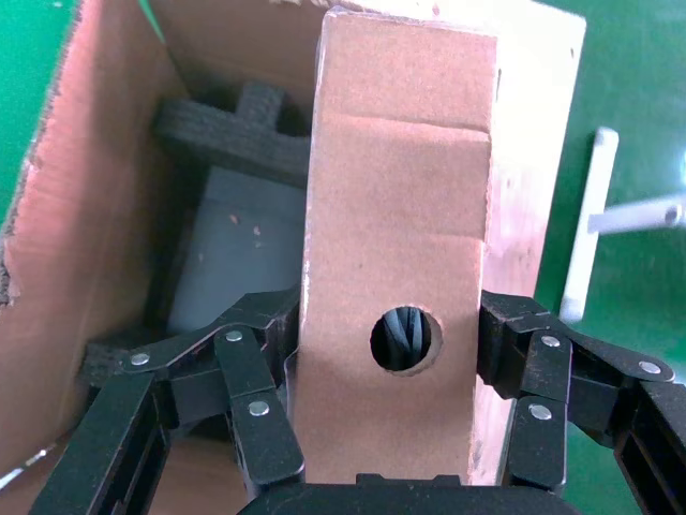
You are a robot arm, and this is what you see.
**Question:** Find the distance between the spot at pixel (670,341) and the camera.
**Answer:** 134.3 centimeters

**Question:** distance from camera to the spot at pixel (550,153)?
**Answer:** 106.3 centimeters

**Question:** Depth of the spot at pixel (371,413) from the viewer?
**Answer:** 13.0 centimeters

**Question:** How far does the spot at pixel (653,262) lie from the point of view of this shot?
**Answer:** 132.3 centimeters

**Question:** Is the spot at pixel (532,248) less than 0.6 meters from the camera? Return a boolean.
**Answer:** False

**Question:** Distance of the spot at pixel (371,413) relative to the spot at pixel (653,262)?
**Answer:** 149.2 centimeters

